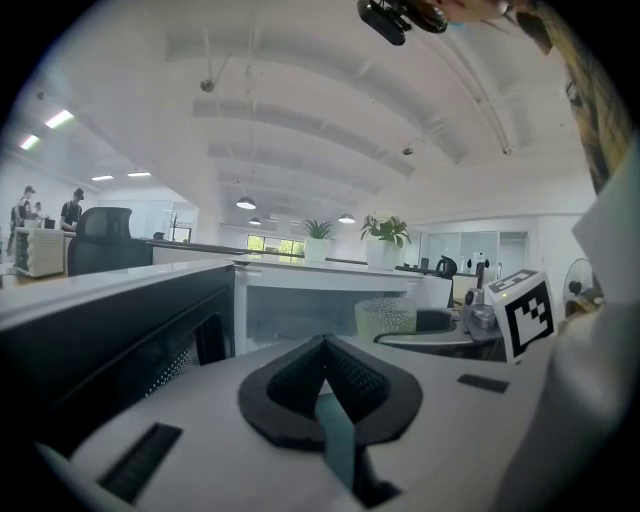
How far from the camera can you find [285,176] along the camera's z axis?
399.3 cm

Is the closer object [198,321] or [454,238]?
[198,321]

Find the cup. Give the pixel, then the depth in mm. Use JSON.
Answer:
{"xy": [387, 317], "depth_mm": 157}

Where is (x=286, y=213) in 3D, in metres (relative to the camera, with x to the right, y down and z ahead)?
(-1.316, -1.647, 5.493)

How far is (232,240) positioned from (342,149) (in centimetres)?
452.6

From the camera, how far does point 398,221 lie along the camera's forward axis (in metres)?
0.333

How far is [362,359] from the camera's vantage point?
68 millimetres

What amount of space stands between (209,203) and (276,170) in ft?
8.325

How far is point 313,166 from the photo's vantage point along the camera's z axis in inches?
142.63

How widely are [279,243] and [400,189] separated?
14.362 feet

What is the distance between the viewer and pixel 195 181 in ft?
10.122

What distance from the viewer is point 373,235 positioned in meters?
0.349

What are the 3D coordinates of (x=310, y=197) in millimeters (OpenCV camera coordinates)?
(-369, -2031, 4923)

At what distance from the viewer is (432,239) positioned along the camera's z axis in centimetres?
437.9

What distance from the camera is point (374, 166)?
336.0 cm

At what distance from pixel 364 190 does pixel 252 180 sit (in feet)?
11.480

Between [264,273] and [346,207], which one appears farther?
[346,207]

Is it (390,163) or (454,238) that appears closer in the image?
(390,163)
